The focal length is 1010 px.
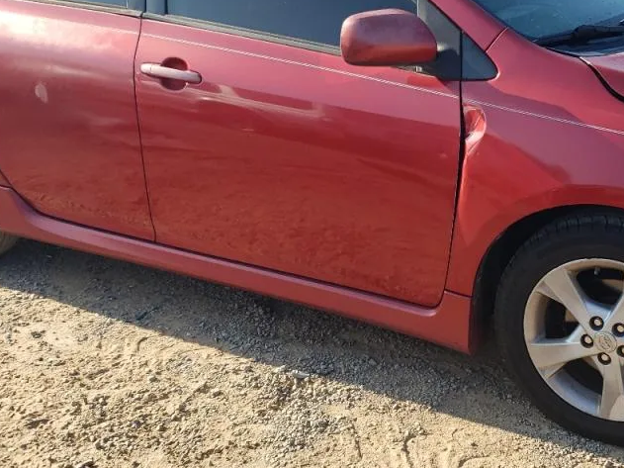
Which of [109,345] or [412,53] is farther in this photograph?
[109,345]

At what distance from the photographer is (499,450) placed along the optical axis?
3.17 m

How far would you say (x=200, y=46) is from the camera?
3.58m

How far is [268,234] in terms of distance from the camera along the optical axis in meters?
3.60

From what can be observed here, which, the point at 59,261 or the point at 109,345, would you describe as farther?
the point at 59,261

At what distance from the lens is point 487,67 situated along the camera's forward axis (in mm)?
3030

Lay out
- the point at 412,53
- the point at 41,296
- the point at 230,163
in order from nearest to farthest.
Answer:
the point at 412,53 → the point at 230,163 → the point at 41,296

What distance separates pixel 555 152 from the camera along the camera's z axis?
2.88 meters

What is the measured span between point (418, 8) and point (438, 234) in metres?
0.72

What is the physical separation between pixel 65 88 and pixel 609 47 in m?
2.04

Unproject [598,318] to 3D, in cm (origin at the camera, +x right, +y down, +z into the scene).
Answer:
(86, 25, 297)

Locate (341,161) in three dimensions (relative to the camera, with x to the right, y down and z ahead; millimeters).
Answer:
(98, -236, 3285)

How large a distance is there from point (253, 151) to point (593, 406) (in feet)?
4.62

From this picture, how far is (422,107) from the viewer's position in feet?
10.2

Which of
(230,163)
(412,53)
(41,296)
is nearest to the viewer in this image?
(412,53)

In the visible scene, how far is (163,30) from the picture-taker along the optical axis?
3.68 meters

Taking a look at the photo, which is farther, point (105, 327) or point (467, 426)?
point (105, 327)

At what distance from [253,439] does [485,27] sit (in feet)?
4.97

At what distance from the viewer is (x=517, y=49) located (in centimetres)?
302

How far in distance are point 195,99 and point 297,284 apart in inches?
29.3

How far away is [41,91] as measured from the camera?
13.1 ft

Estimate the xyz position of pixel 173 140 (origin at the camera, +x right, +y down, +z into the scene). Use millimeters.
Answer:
(-495, -339, 3670)

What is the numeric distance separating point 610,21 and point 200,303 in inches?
80.1
